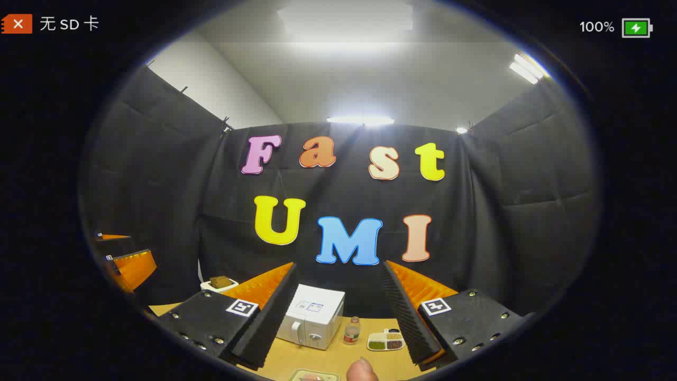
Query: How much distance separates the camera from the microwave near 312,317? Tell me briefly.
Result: From where the picture was taken, the microwave near 312,317 is about 39.3 centimeters away.
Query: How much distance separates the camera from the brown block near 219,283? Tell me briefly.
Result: From where the picture was taken, the brown block near 219,283 is about 58.7 centimeters away.
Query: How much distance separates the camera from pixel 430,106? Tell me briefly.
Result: From where the picture was taken, pixel 430,106 is about 187.9 centimeters away.
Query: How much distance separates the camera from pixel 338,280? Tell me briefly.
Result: From where the picture was taken, pixel 338,280 is about 76.9 centimeters away.
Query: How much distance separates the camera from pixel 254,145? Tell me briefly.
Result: From where the picture was taken, pixel 254,145 is about 98.8 centimeters away.
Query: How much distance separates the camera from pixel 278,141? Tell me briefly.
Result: From where the picture was taken, pixel 278,141 is about 98.8 centimeters away.
